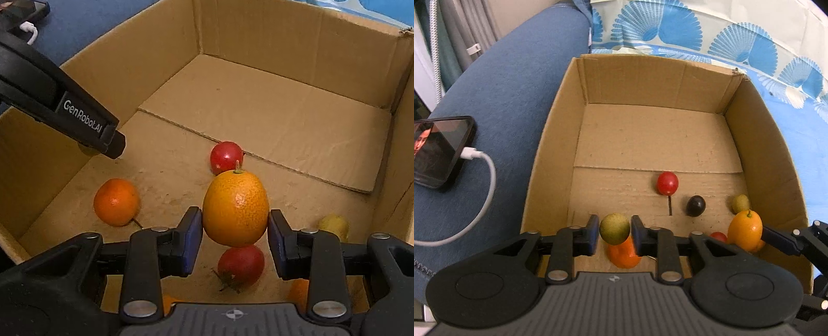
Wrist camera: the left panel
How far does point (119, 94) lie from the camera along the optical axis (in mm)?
321

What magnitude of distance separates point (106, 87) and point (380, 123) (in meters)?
0.291

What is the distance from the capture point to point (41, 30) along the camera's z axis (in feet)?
0.895

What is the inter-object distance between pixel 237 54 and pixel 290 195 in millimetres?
209

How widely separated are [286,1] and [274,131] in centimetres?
14.3

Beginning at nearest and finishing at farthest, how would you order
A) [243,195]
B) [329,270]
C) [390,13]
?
[329,270] → [243,195] → [390,13]

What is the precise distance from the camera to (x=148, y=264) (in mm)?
80

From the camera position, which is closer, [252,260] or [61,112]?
[61,112]

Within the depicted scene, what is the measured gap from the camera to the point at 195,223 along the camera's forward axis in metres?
0.125

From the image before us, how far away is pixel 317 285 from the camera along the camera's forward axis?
0.068 metres

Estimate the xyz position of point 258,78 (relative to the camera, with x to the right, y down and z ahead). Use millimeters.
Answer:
(62, -108, 376)

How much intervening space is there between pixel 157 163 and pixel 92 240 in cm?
21.5

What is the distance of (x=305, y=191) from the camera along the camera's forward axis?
271 mm

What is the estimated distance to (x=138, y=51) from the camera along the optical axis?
321mm

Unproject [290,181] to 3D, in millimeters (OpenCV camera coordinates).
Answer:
(74, 13, 280)

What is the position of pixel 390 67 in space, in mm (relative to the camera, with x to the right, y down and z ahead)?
(191, -103, 285)

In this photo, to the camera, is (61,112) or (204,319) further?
(61,112)

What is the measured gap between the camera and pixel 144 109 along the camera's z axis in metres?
0.353

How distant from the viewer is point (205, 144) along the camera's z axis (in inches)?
12.55

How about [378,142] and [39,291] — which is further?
[378,142]

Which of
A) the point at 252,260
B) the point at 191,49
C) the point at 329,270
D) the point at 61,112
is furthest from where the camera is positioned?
the point at 191,49

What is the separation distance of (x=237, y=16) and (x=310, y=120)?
0.152m

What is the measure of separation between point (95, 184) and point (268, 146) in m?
0.171
